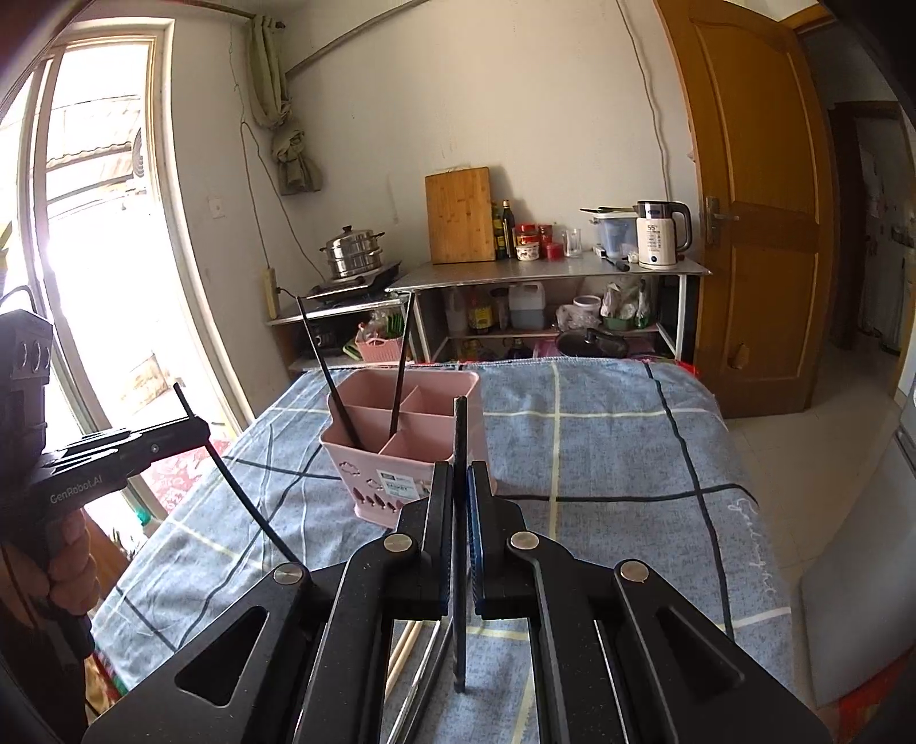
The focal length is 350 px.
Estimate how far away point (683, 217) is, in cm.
90.0
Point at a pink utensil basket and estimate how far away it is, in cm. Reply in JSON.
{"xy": [386, 476], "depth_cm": 30.2}
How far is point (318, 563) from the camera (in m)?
0.31
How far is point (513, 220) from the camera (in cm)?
142.2
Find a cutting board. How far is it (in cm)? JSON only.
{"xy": [459, 210], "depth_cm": 143.6}
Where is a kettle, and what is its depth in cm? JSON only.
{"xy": [656, 233], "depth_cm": 94.2}
